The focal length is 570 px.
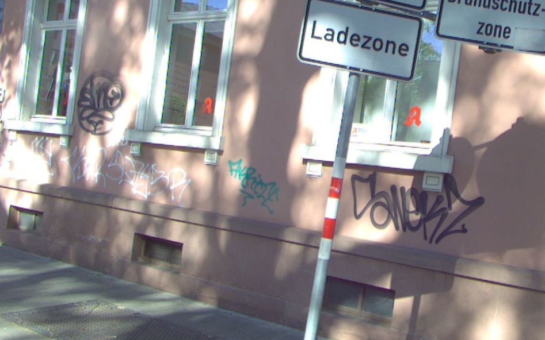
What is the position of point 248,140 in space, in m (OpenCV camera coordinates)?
(-0.22, -0.27, 5.83)

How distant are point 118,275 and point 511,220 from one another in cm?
442

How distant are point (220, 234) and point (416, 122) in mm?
2263

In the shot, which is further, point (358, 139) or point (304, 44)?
point (358, 139)

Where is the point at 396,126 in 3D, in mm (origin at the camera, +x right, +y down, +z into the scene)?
(1172, -394, 5263)

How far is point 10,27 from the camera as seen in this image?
869 cm

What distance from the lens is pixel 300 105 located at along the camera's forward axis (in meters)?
5.48

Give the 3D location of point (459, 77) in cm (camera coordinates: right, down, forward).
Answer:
(155, -73, 458)

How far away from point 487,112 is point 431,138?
3.08 ft

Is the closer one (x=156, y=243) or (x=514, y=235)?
(x=514, y=235)

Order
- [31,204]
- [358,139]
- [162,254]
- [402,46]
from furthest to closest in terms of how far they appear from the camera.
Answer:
[31,204] > [162,254] > [358,139] > [402,46]

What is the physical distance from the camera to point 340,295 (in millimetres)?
5341

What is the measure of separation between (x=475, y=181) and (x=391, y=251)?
0.89m

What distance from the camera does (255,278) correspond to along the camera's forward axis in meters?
5.52

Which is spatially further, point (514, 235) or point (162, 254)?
point (162, 254)

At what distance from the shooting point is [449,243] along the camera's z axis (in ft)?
14.6

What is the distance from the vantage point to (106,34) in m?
7.35

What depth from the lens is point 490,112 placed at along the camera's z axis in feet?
14.3

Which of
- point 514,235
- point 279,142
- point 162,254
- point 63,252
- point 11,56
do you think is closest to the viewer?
point 514,235

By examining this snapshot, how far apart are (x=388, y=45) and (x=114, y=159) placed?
499 cm

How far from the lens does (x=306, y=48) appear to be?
9.02ft

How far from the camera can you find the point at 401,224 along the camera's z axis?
4732 mm

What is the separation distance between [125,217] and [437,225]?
3745 mm
